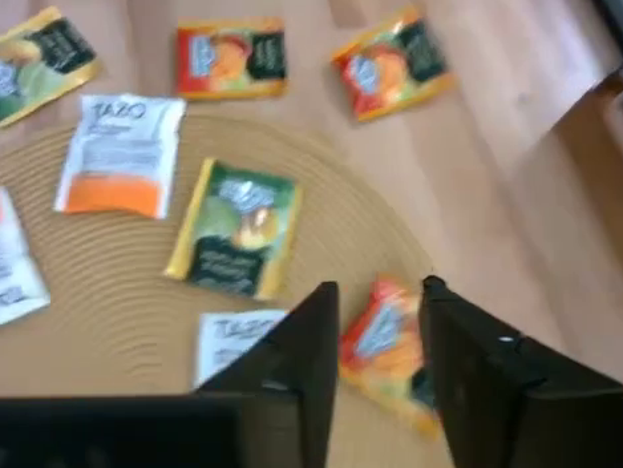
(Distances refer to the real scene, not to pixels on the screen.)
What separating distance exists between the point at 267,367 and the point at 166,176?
0.23m

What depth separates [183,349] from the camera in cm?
24.7

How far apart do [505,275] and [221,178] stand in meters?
0.19

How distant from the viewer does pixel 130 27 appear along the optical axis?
31.8 cm

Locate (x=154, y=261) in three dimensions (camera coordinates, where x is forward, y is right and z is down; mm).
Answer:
(264, -92, 16)

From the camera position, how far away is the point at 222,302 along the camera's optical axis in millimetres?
255

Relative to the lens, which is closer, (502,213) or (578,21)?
(502,213)

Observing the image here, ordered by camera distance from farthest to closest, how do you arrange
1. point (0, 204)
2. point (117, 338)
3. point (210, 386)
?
point (0, 204) → point (117, 338) → point (210, 386)

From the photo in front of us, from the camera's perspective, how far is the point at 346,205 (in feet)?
0.91

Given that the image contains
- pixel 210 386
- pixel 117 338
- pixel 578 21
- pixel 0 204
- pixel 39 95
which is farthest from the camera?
pixel 578 21

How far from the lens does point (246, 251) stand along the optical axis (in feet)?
0.86

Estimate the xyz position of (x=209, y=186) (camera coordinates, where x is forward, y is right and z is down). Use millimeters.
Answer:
(277, -63, -30)

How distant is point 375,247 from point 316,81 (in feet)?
0.42

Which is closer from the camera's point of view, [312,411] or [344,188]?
[312,411]

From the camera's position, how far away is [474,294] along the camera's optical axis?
25.9cm

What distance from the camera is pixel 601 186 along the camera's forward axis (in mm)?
262

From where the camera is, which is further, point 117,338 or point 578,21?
point 578,21

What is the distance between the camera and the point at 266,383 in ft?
0.20

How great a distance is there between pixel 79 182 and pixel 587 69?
0.36m

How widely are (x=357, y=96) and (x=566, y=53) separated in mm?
171

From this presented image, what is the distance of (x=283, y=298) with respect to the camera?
0.26 m

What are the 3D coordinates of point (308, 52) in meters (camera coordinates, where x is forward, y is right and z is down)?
(0.312, -0.001, -0.131)

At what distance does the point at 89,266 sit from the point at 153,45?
161mm
